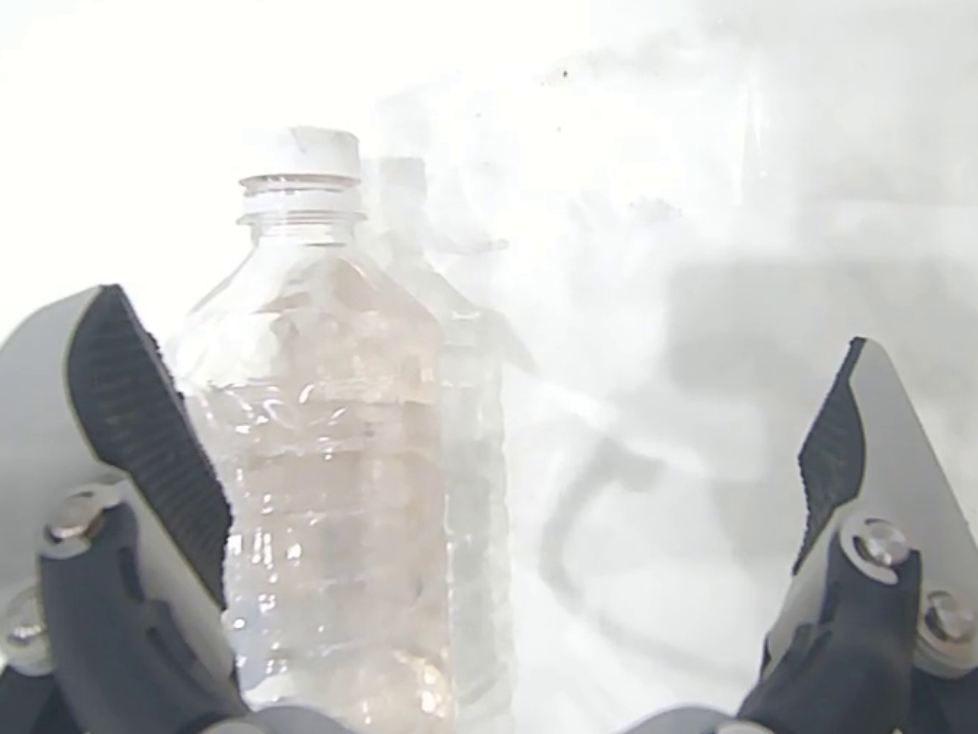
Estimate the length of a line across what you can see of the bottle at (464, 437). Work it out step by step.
Actual size ~ 16.3 cm
Edges: (416, 159), (511, 700)
Size in pixels = sqrt((511 - 416)**2 + (700 - 159)**2) = 549 px
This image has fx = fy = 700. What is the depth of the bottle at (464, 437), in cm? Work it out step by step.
Distance from the camera = focal length * actual size / size in pixels = 700 * 16.3 / 549 = 20.8 cm
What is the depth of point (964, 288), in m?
0.16
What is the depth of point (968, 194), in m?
0.16
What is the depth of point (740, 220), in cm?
17.5
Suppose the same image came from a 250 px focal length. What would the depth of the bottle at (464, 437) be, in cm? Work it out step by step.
Distance from the camera = focal length * actual size / size in pixels = 250 * 16.3 / 549 = 7.4 cm
